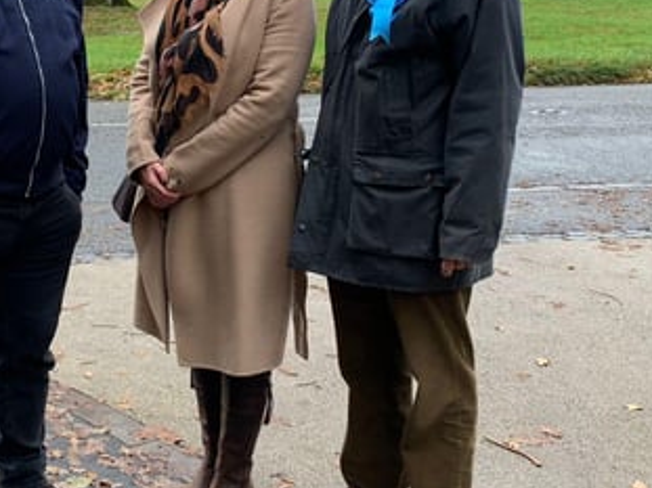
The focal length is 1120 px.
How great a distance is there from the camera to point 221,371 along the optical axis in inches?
141

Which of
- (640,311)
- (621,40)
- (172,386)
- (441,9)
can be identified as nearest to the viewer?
(441,9)

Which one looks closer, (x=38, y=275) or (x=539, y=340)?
(x=38, y=275)

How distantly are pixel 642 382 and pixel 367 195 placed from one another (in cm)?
260

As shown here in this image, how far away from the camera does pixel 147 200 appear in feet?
11.5

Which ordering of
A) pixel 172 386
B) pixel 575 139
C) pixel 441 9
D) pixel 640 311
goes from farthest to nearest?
pixel 575 139, pixel 640 311, pixel 172 386, pixel 441 9

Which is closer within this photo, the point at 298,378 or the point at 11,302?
the point at 11,302

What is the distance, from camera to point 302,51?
11.2ft

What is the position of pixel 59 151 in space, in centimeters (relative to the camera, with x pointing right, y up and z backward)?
(-80, 28, -332)

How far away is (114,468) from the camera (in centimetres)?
425

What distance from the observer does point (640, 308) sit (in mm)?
6435

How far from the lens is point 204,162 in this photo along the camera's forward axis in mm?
3374

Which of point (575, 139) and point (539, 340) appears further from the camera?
point (575, 139)

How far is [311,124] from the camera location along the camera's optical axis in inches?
479

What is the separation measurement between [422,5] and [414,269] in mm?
736

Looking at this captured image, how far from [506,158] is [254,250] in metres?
0.82

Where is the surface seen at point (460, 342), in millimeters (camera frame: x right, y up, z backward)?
(385, -286, -3392)

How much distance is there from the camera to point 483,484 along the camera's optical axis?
14.1 ft

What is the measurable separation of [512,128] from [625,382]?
2.52m

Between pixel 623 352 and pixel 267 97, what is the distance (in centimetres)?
305

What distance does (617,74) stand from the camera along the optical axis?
17.4 metres

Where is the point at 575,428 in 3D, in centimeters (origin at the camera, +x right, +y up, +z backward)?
(101, -75, -484)

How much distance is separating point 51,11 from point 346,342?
138cm
